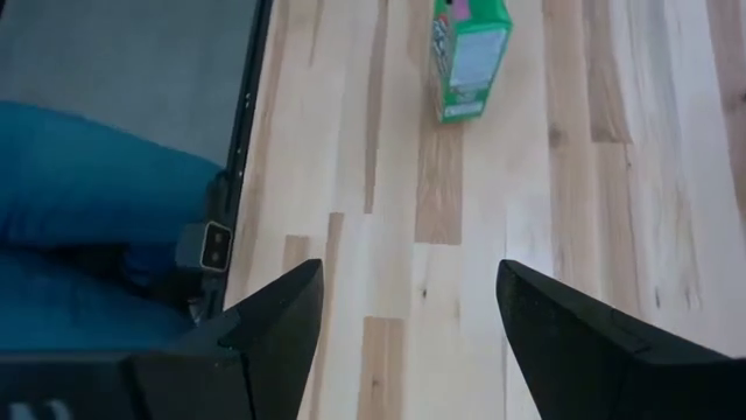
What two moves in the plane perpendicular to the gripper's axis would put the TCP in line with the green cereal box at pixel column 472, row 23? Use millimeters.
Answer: You'd move 59 millimeters right and 89 millimeters up.
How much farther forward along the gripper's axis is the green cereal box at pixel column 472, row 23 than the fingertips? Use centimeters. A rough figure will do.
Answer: About 21 centimeters, forward only.
